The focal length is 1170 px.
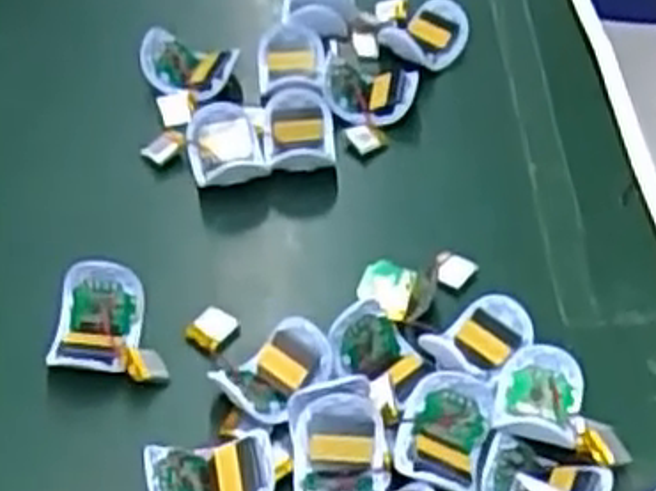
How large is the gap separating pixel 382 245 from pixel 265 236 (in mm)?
49

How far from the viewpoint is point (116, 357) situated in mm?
422

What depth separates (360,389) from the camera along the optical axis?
39.8cm

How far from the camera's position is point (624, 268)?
47.1 centimetres

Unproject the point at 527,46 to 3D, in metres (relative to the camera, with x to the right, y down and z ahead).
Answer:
(0.096, -0.095, 0.560)

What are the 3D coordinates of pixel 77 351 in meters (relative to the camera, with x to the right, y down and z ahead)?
(-0.090, 0.038, 0.424)

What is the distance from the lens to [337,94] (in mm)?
524

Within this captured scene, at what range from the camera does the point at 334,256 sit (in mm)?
476

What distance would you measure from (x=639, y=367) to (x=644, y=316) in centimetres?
2.6

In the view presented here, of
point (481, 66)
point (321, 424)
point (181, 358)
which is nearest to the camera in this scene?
point (321, 424)

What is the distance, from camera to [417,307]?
17.39 inches

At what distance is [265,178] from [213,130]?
0.112 ft

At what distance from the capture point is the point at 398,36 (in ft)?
1.795

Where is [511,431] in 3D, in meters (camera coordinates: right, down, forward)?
(0.063, 0.064, 0.399)

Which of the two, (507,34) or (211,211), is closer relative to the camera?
(211,211)

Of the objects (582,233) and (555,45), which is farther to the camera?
(555,45)

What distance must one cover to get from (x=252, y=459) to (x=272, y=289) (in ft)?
0.262

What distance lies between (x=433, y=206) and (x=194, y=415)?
0.136m

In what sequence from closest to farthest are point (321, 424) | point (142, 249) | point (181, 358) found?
point (321, 424) → point (181, 358) → point (142, 249)

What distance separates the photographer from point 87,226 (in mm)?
523

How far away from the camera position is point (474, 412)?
0.408 meters
